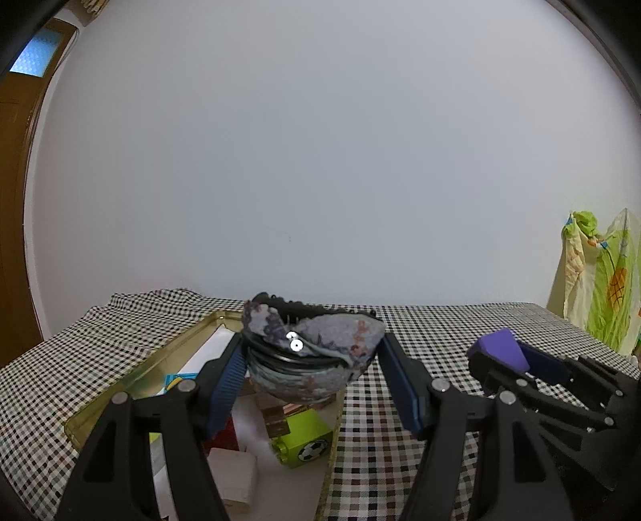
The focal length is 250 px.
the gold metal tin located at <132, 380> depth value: 16 centimeters
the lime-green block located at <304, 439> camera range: 14 centimeters
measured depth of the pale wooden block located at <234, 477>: 12 centimeters
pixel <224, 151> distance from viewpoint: 43 centimeters
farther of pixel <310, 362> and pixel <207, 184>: Pixel <207, 184>
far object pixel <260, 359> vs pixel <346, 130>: Pixel <346, 130>
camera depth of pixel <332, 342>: 10 centimeters
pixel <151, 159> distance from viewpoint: 43 centimeters
